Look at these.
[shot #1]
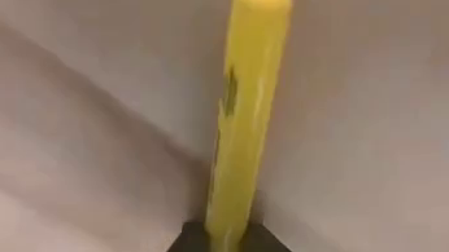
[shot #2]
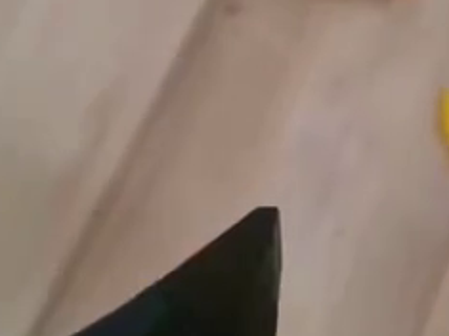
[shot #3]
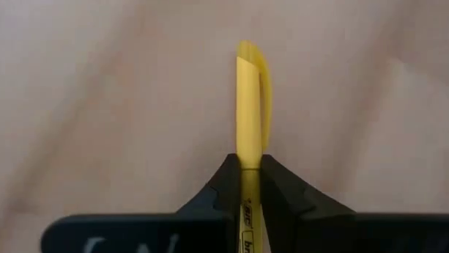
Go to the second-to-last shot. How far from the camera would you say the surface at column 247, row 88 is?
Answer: Estimated at 219 millimeters.
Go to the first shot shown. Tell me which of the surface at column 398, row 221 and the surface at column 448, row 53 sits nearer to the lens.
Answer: The surface at column 448, row 53, by the look of it.
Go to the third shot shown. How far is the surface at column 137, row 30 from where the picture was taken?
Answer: About 125 millimeters.
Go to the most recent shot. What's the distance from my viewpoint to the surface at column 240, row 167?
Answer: 95 millimeters.
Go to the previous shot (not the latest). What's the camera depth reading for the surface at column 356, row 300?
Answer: About 236 millimeters from the camera.
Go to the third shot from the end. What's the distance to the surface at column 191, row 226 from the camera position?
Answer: The surface at column 191, row 226 sits about 97 millimeters away.
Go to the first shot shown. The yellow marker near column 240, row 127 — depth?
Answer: The depth is 78 millimeters.
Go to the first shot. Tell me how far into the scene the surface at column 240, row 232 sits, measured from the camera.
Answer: I'd estimate 93 millimeters.
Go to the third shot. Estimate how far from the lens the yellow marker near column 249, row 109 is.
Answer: 108 millimeters from the camera.
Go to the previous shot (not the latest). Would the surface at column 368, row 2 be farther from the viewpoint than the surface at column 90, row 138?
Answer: yes
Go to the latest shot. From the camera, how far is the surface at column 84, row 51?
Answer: Somewhere near 121 millimeters.
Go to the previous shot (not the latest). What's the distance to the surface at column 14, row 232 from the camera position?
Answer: Its depth is about 196 millimeters.
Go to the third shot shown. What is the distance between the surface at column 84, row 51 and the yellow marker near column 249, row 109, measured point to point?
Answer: Looks like 89 millimeters.
